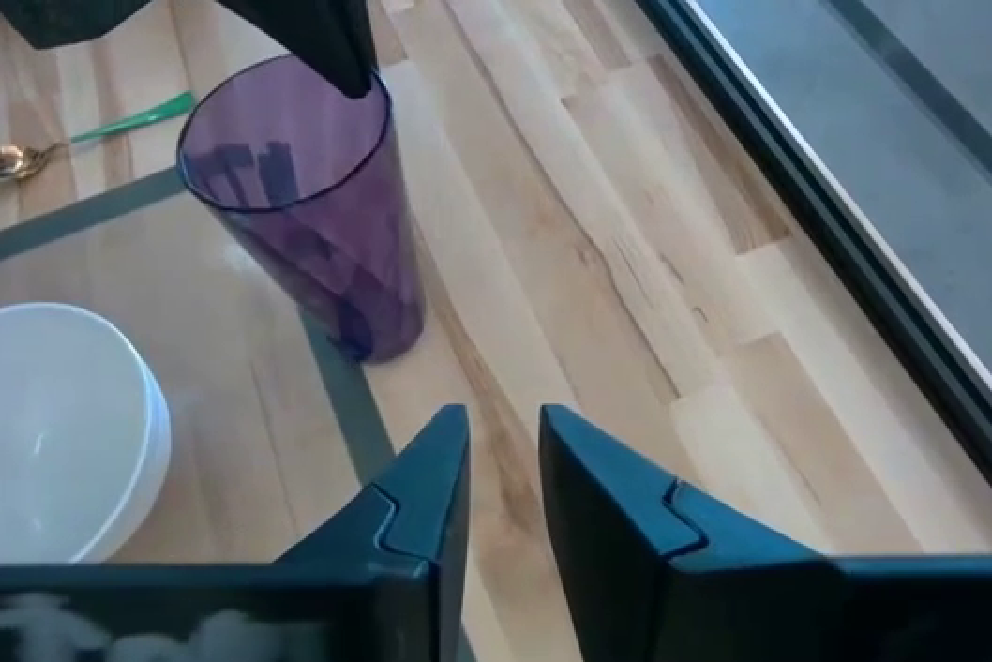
**Question:** Suppose the robot wants the purple cup dead centre in its view. Should it rotate the camera right or left?
**Answer:** Left

**Question:** Which side border of the image, left or right, has more space between it and the white bowl near (17,421)?
**Answer:** Right

**Question:** Suppose the purple cup was the goal and the gripper had been traveling to the right as the camera sees it. Has it overshot or stopped short?
**Answer:** Overshot

